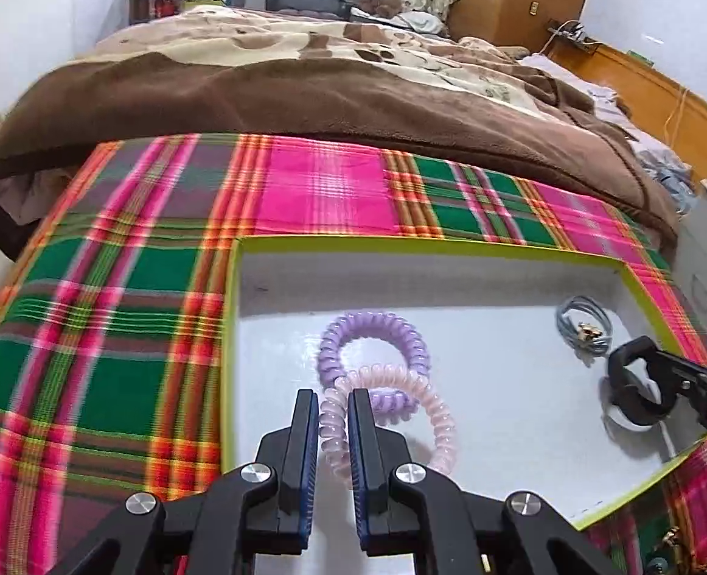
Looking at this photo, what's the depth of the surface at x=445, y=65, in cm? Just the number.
92.7
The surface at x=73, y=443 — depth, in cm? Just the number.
11.3
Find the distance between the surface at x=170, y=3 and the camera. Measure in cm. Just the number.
169.8
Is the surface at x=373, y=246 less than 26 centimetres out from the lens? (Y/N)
Y
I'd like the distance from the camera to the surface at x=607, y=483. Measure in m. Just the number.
0.143
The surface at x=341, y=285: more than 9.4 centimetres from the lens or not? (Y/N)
Y
